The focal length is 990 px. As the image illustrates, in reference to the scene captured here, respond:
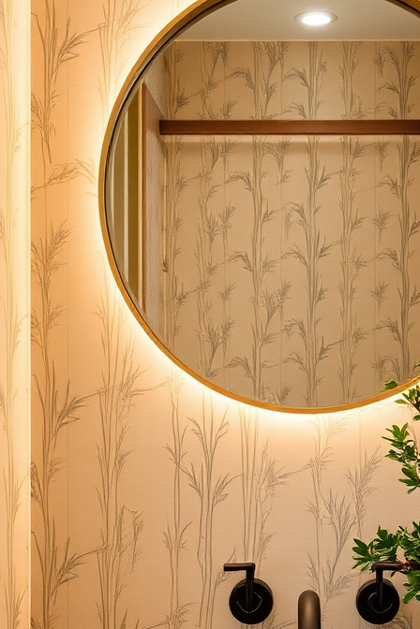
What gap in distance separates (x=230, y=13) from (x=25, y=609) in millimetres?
1027

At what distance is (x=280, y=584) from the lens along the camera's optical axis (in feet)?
5.22

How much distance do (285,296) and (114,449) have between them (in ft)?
1.23

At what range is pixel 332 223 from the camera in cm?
163

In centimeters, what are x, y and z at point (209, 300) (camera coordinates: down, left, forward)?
(-2, 0, 164)

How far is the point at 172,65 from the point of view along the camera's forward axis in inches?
66.1

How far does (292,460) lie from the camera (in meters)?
1.60

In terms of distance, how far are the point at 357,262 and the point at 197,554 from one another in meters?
0.55

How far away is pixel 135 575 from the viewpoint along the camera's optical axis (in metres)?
1.61

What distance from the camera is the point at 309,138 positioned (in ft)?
5.41

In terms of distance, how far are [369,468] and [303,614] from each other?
28 cm

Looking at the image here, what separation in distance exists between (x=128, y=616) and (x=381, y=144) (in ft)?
2.87

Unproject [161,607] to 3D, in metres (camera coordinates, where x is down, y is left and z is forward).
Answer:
(0.48, 0.08, 1.60)

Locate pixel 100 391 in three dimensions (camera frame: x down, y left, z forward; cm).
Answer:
(13, 18, 165)

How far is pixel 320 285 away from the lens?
1.63m

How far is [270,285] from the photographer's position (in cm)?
164

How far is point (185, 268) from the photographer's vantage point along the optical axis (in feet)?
5.43

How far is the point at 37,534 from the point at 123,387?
11.1 inches
